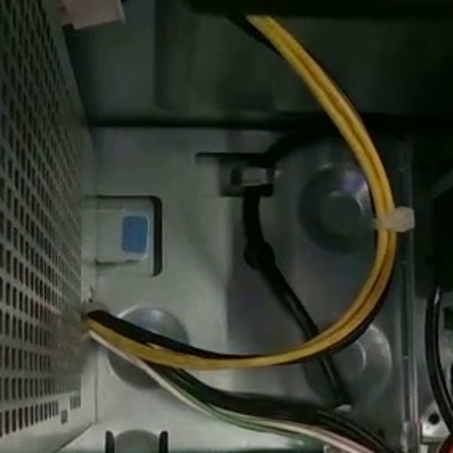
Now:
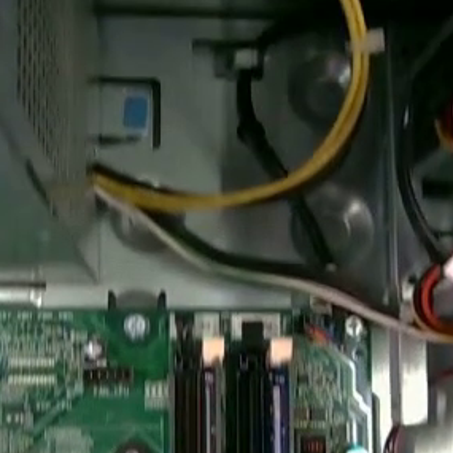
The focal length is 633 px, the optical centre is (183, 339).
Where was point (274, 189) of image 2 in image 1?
[290, 357]
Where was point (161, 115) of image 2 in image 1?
[162, 236]
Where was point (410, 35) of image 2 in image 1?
[430, 149]
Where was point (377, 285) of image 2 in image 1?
[395, 422]
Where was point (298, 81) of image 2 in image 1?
[310, 198]
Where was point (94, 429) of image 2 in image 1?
out of view
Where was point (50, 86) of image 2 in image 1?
[34, 334]
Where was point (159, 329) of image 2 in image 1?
out of view
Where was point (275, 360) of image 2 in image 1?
out of view
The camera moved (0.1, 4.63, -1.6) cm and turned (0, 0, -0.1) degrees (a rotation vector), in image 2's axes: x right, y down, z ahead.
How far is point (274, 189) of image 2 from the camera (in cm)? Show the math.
Match in image 1: (290, 357)
Lens distortion: small
Corrected for the turn = (290, 357) rotated by (0, 0, 0.1) degrees = (290, 357)
Parallax in y = 357 − 189 = 168 px
Pixels from centre = 357 − 339 = 18 px
Depth = (focal length × move down − pixels from centre × move ahead) / parallax = (633 × 4.63 − 18 × (-1.6)) / 168 = (2930.79 − (-28.8)) / 168 = 2959.59 / 168 = 17.6 cm
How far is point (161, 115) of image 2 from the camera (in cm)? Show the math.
Match in image 1: (162, 236)
Lens distortion: small
Corrected for the turn = (162, 236) rotated by (0, 0, 0.1) degrees = (162, 236)
Parallax in y = 236 − 115 = 121 px
Pixels from centre = 236 − 339 = -103 px
Depth = (focal length × move down − pixels from centre × move ahead) / parallax = (633 × 4.63 − (-103) × (-1.6)) / 121 = (2930.79 − 164.8) / 121 = 2765.99 / 121 = 22.9 cm
